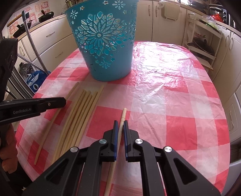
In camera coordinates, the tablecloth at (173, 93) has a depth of 15 cm.
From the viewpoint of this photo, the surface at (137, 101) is 15 cm away.
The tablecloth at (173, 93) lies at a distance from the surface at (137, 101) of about 7 cm.
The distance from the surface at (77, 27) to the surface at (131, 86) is 14 cm.
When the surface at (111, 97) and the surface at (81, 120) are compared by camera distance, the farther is the surface at (111, 97).
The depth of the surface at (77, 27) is 9 cm.
